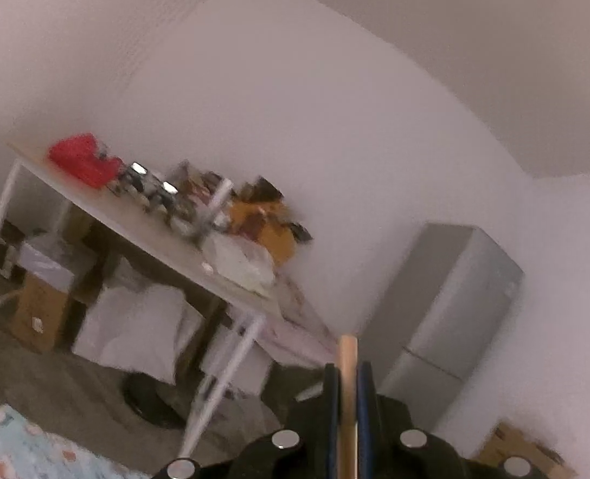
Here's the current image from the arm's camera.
measured depth of the point at [427, 129]: 2.30 m
true distance the point at [461, 330] to the point at [427, 129]: 1.49 m
Euclidean the point at [269, 336]–the point at [227, 37]: 2.05 m
the point at [431, 113] → the point at [307, 136] length: 1.00 m
